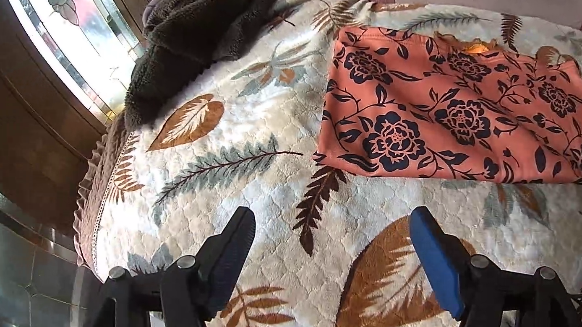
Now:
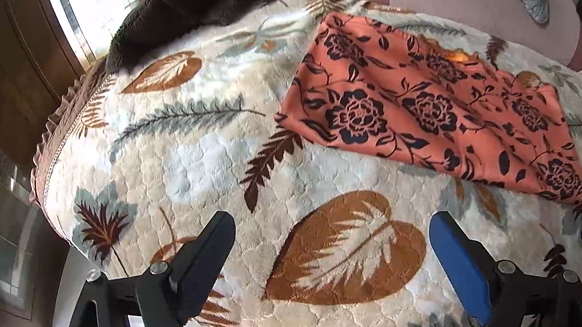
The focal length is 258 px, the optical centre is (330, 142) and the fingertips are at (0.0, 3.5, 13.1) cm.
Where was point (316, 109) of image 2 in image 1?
[353, 141]
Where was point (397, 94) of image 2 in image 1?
[427, 107]
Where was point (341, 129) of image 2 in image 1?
[380, 157]
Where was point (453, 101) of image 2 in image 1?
[483, 103]
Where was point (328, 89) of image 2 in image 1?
[360, 116]
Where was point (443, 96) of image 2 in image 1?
[473, 100]
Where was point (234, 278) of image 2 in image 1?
[305, 319]
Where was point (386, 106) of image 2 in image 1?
[420, 125]
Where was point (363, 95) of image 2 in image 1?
[396, 118]
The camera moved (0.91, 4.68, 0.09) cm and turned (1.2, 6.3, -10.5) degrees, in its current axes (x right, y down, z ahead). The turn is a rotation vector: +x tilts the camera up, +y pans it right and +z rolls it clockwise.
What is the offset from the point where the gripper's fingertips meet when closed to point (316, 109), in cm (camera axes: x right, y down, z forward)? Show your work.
Same point in image 1: (353, 141)
Lens distortion: small
Corrected for the turn = (353, 141) rotated by (-1.2, -6.3, 10.5) degrees = (324, 148)
Disparity in y = 148 - 109 = 39 px
Pixels from centre = 148 - 142 = 6 px
Depth = (focal length * move down - pixels from centre * move ahead) / disparity = (258 * 4.68 - 6 * 0.09) / 39 = (1207.44 - 0.54) / 39 = 1206.9 / 39 = 30.9 cm
Right of the camera ~ -1.6 cm
Down from the camera ~ -4.1 cm
Offset = (right, down, depth) - fingertips = (-1.6, -4.1, 30.9) - (0.0, 3.5, 13.1) = (-1.6, -7.6, 17.8) cm
If I closed now, would that point be between the fingertips? no
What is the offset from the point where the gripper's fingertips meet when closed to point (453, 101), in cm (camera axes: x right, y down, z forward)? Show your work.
Same point in image 1: (483, 103)
Lens distortion: too large to triangulate
Estimated depth ~ 31.5 cm
Right of the camera ~ 16.6 cm
Down from the camera ~ -5.6 cm
Offset = (right, down, depth) - fingertips = (16.6, -5.6, 31.5) - (0.0, 3.5, 13.1) = (16.6, -9.1, 18.4) cm
If I closed now, would that point be between the fingertips? no
